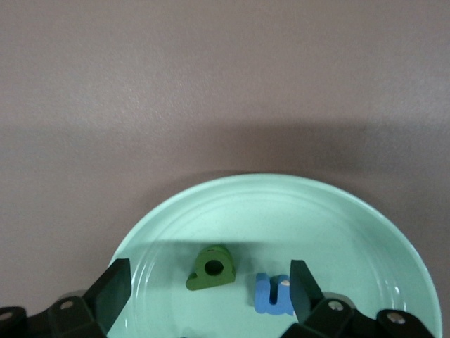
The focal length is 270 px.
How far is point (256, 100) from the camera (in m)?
0.164
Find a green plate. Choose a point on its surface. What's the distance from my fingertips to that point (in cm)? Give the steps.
Where the fingertips would meet: at (210, 275), depth ≈ 16.4 cm
Green plate: at (272, 220), depth ≈ 17.0 cm
Forward = object depth - fingertip depth = 17.0 - 16.4 = 0.6 cm
Right of the fingertips ≈ 3.9 cm
Down from the fingertips ≈ -3.2 cm
Total distance = √(forward² + right² + down²) = √(0.6² + 3.9² + (-3.2)²) = 5.1 cm
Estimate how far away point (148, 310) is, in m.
0.184
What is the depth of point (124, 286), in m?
0.143
